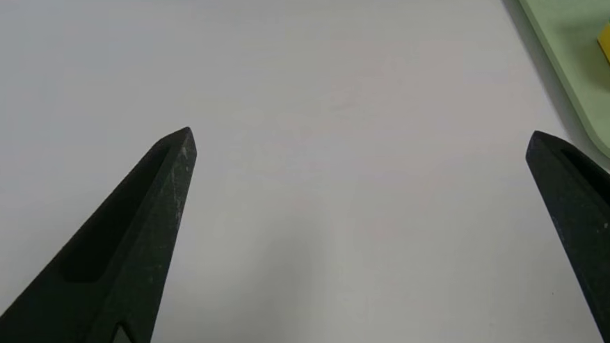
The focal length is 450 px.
200 mm — is the point at (168, 229) closer than that to the camera? Answer yes or no.
Answer: Yes.
Compute the depth of the point at (346, 219) in camera coordinates.
Answer: About 276 mm from the camera.
Who's farther from the camera here, the point at (152, 140) or the point at (170, 4)?
Answer: The point at (170, 4) is further.
camera-to-point at (583, 51) minus camera-to-point at (539, 148)?
Answer: Close to 192 mm.
How much distance separates the camera from the point at (23, 254)?
Answer: That's 289 mm.
